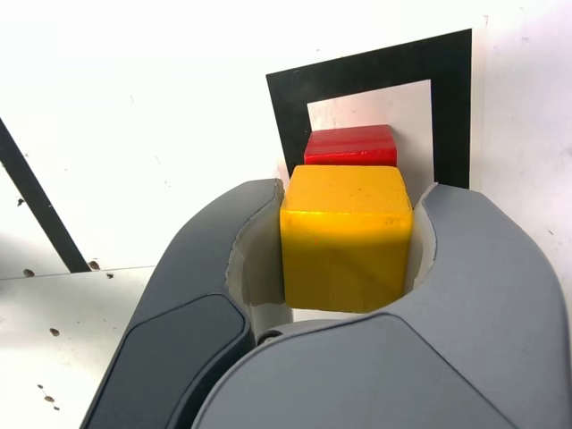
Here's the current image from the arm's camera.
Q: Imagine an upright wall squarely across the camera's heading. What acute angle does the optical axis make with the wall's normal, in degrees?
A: 60
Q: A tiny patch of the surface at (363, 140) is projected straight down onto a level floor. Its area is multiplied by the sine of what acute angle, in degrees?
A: 1
